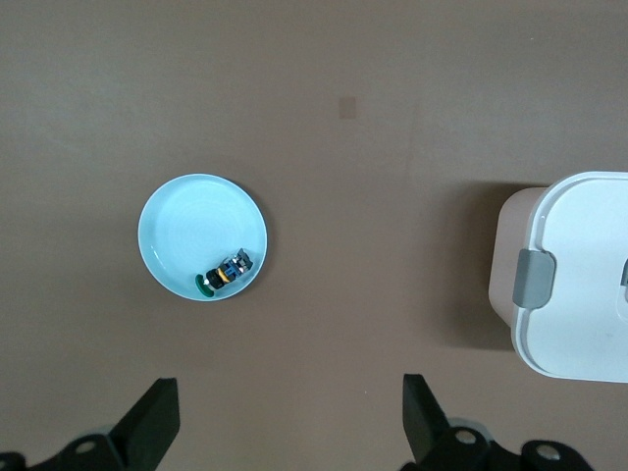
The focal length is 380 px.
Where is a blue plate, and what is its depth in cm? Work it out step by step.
Location: (199, 218)
Opposite edges: (138, 237), (266, 237)
Size in the image = 266 − 138 = 128 px
Real size ≈ 18.5 cm
Distance = focal length × real size ÷ size in the image = 380 × 18.5 ÷ 128 = 54.9 cm
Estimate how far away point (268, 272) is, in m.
0.570
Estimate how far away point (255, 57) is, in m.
0.515
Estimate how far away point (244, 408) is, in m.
0.612
